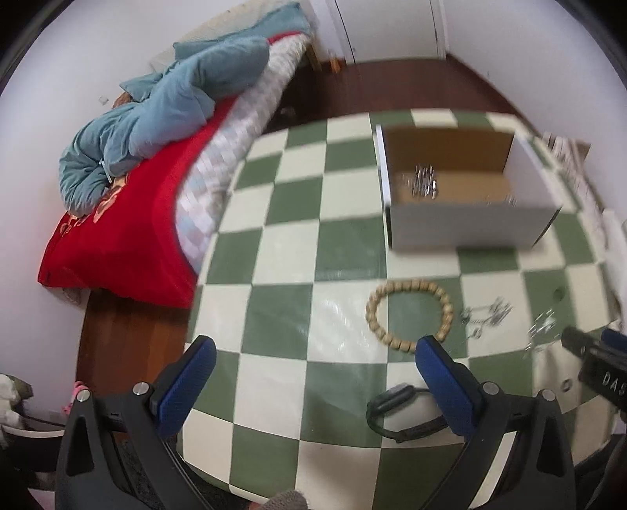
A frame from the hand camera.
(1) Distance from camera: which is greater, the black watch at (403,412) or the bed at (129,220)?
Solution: the bed
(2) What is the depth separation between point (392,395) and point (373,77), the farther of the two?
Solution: 45.9 in
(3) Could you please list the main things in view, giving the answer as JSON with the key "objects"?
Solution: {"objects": ["bed", "red blanket", "blue bedding", "checked table covering", "open box", "beaded loop", "black band", "small silvery items", "door", "gripper"]}
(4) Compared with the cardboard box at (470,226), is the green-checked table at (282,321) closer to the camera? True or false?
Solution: false
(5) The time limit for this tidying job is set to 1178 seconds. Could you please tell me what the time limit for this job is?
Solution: The time limit for this job is 1178 seconds.
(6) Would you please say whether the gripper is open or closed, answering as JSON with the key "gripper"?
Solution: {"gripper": "open"}
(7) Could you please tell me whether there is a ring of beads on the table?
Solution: Yes, there is a ring of beads on the table.
